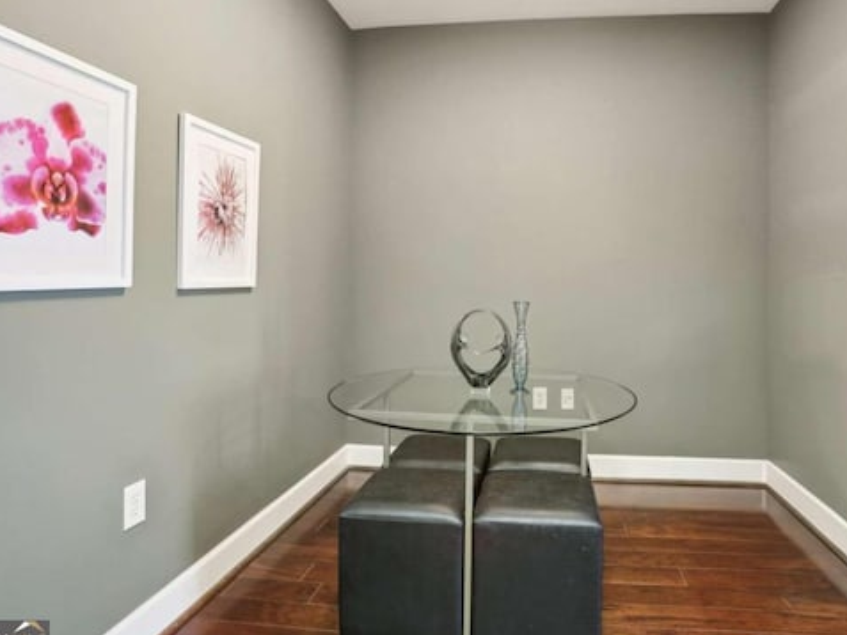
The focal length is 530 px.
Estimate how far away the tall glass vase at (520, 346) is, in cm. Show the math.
Edges: (520, 300), (520, 392)
Real size ~ 35.9 cm
Apparent size = 392 - 300 = 92 px
Depth = focal length * real size / apparent size = 530 * 35.9 / 92 = 206.8 cm
